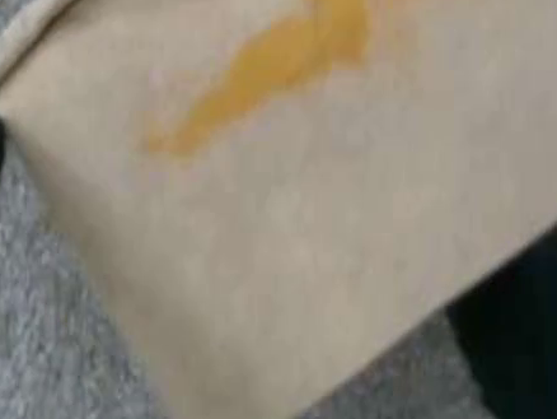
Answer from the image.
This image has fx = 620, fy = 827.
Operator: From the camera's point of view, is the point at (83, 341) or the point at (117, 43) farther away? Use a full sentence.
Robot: Comparing the point at (117, 43) with the point at (83, 341), the object at greater depth is the point at (83, 341).
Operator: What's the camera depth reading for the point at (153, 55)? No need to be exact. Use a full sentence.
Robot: Seen from the camera, the point at (153, 55) lies at a depth of 0.14 m.
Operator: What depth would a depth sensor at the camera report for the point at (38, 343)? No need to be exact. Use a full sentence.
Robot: The point at (38, 343) appears at a camera distance of 0.17 m.
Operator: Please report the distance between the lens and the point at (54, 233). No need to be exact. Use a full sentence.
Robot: The depth of the point at (54, 233) is 0.17 m.
